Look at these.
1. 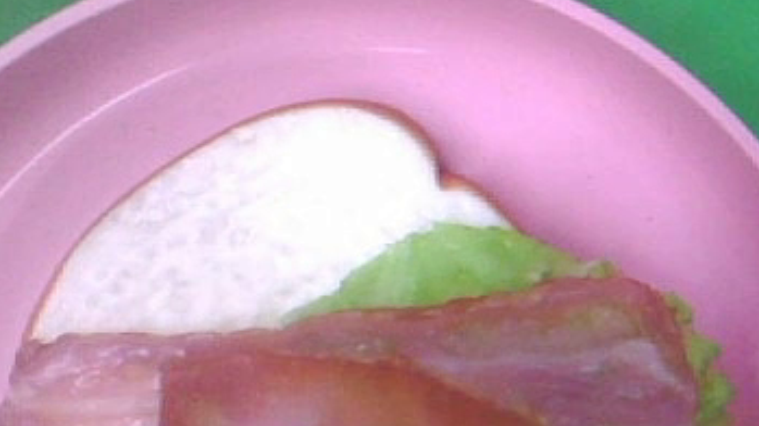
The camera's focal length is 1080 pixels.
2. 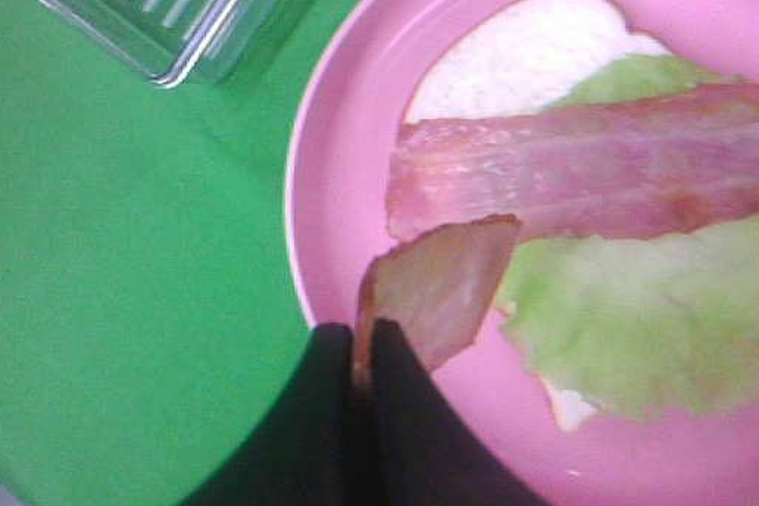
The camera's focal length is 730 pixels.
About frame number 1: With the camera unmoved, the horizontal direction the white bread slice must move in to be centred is right.
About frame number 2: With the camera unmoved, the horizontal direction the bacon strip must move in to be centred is left.
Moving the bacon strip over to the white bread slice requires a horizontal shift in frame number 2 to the left.
